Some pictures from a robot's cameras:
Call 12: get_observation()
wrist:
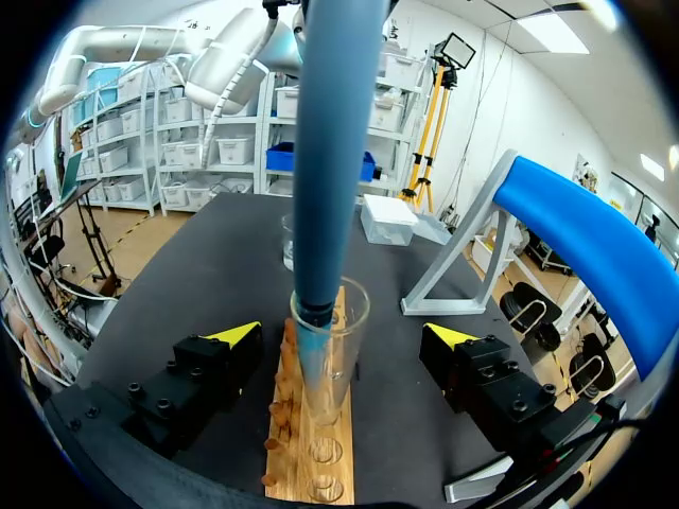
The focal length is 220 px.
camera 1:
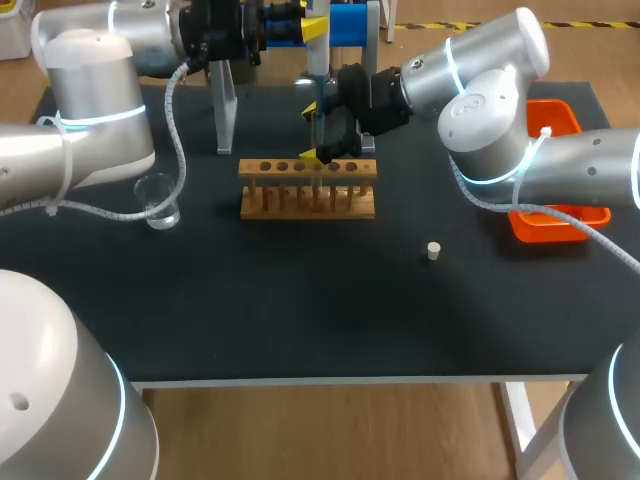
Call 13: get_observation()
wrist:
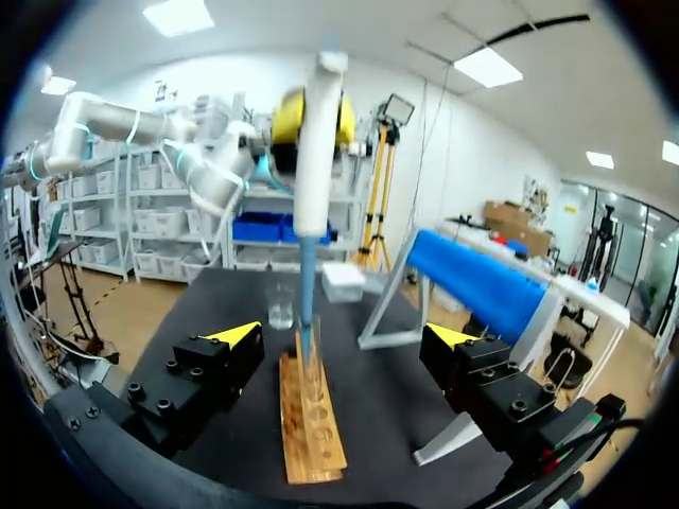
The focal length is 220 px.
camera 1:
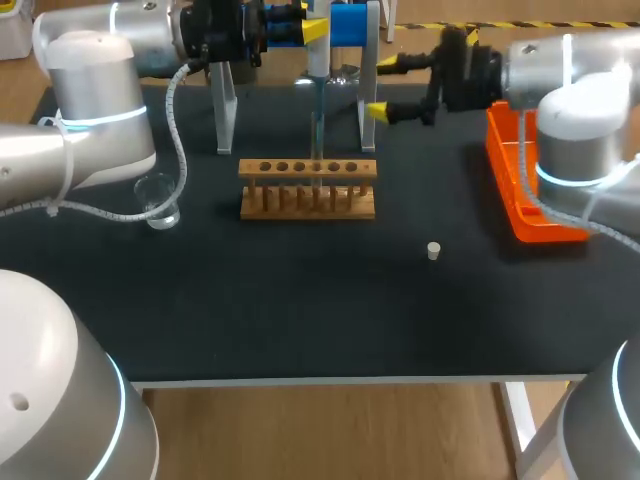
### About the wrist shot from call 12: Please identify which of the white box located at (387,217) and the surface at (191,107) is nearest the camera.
white box located at (387,217)

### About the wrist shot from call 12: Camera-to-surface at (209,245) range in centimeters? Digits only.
39.0

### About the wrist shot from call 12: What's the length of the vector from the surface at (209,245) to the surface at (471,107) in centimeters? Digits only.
261.2

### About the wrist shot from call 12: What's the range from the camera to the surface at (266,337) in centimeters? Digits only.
25.8

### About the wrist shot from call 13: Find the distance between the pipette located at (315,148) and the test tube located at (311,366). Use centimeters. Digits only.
20.2

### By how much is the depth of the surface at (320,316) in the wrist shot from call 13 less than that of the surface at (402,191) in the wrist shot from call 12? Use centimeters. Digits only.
109.2

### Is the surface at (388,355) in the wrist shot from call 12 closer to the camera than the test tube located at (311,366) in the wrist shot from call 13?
no

